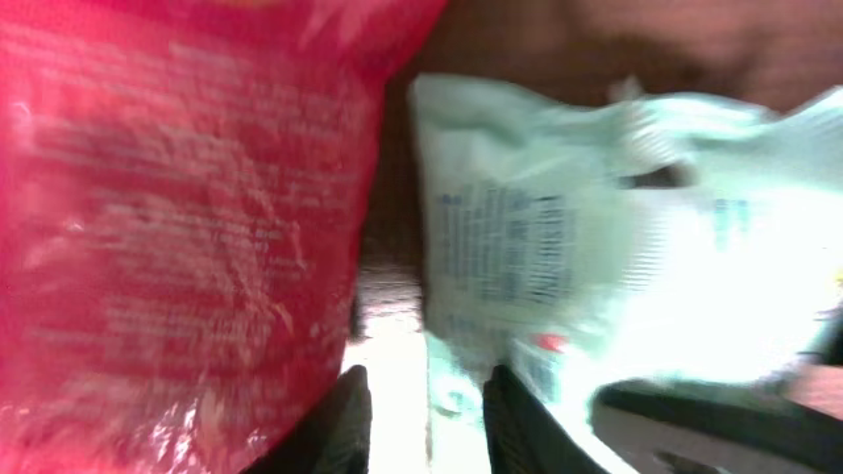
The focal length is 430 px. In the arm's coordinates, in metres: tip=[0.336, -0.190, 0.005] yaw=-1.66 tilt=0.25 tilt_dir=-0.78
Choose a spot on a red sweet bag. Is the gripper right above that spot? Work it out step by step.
Red sweet bag: at (191, 107)
Spot straight below the gripper: (413, 359)
Offset right in the image ≈ -0.044 m
Offset up in the image ≈ 0.059 m
Image right, in the arm's axes = (cos(yaw), sin(yaw)) = (cos(-1.66), sin(-1.66)) = (-0.089, -0.996)
Image up, in the arm's axes = (-sin(yaw), cos(yaw)) = (0.996, -0.089)
Move = offset right * image right + offset up * image up = -0.044 * (-0.089, -0.996) + 0.059 * (0.996, -0.089) = (0.063, 0.039) m
Target = tip + move = (0.336, -0.190) + (0.063, 0.039) = (0.399, -0.151) m
Distance to move = sqrt(0.063^2 + 0.039^2) = 0.074 m
Lined up (within 0.02 m)? 0.074 >= 0.02, so no
